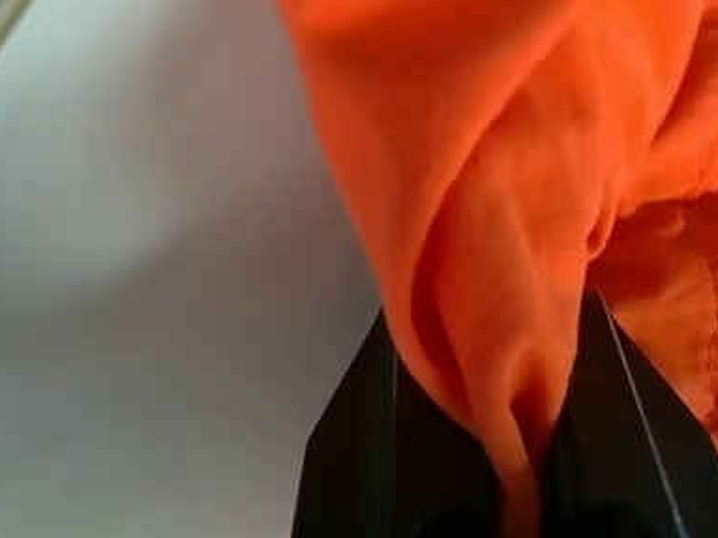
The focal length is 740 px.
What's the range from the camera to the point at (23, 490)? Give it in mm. Around 82 mm.
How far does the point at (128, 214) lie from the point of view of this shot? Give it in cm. Around 8.0 cm.
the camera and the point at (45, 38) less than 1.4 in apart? No.
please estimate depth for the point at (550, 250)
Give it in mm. Around 65 mm.
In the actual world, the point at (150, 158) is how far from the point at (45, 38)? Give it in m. Around 0.015 m.
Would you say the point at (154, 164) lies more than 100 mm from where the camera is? No.
